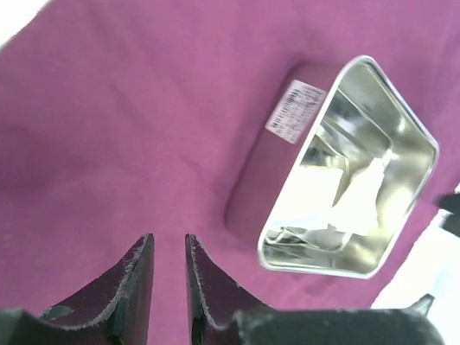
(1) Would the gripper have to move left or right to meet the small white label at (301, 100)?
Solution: right
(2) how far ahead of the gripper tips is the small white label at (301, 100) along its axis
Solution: ~107 millimeters
